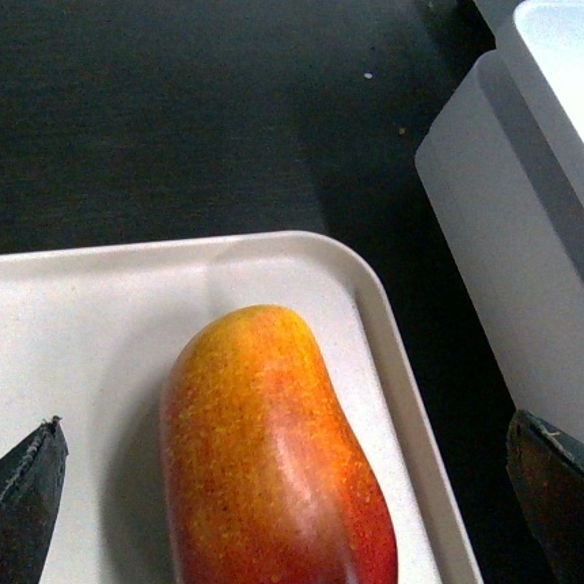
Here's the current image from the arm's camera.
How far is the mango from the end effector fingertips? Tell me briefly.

About 0.032 metres from the mango.

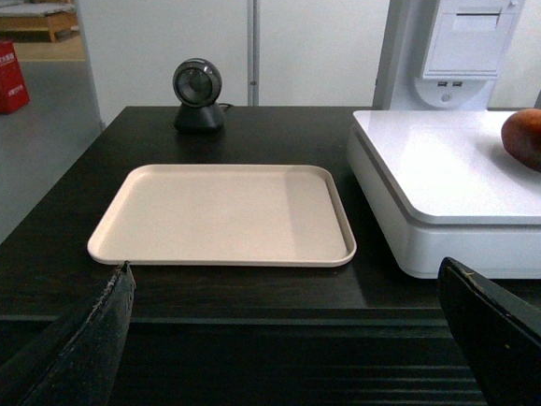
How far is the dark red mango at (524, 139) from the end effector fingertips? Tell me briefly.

About 0.422 metres from the dark red mango at (524, 139).

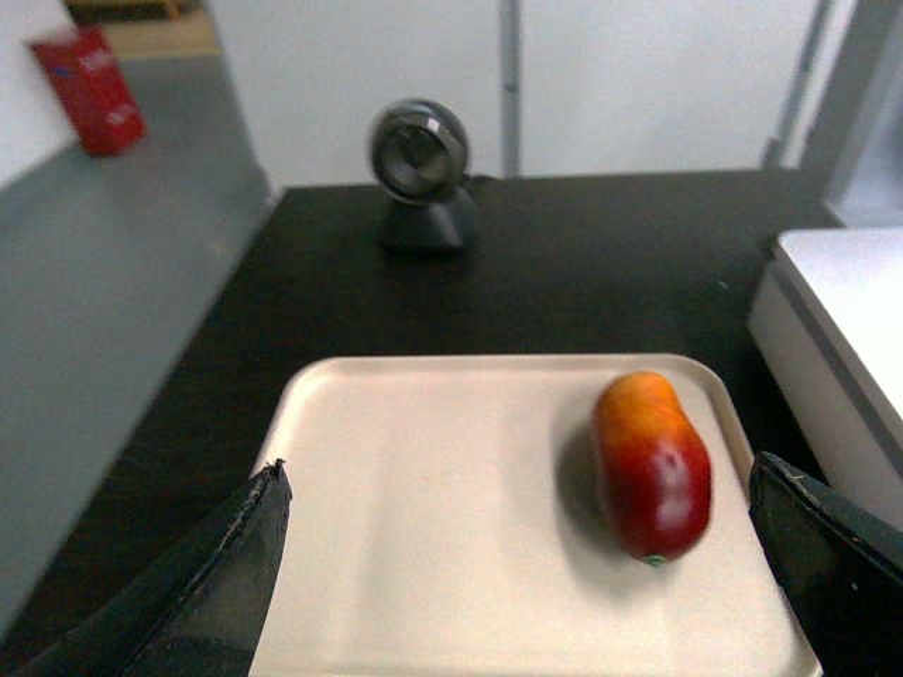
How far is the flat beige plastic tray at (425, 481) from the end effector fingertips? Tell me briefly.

About 0.265 metres from the flat beige plastic tray at (425, 481).

